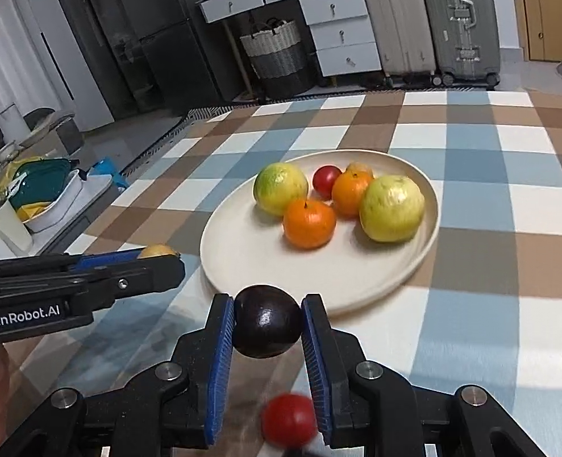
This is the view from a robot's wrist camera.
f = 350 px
Find the distance between the spot at pixel column 503, row 177 and the camera. Measure in centimeters. I'd say 28.4 centimetres.
Is the gap between the camera and the spot at pixel column 434, row 65 smaller than 70 centimetres? (Y/N) N
Which one is deeper in the image, the spot at pixel column 116, row 421 or the spot at pixel column 5, row 41? Probably the spot at pixel column 5, row 41.
What's the distance from my viewpoint to the spot at pixel column 295, row 111? Measure in centimeters. It's roughly 54.8 centimetres from the lens.
what is distance of the spot at pixel column 195, row 316 to the camera
Measure in centimeters. About 26.4 centimetres from the camera.
i need the depth for the spot at pixel column 134, row 213
Measure in centimeters. Its depth is about 43.6 centimetres.
